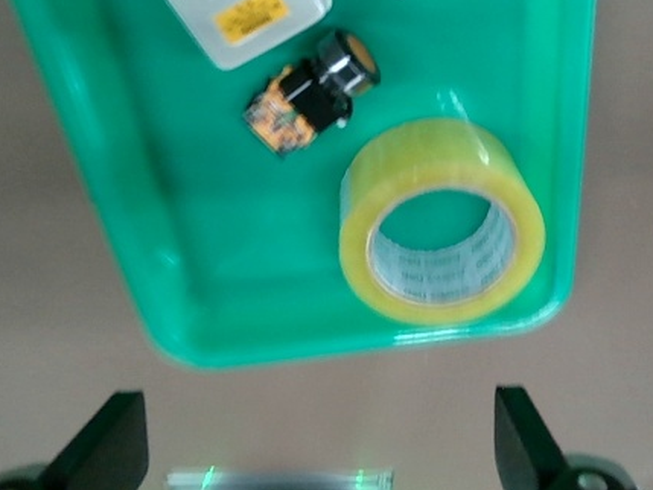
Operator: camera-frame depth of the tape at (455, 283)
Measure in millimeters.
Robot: 351 millimeters
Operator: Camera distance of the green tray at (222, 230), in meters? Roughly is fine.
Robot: 0.37 meters
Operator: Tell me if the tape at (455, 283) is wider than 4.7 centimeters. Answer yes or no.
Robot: yes
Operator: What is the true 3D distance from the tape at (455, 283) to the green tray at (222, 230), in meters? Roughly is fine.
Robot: 0.15 meters
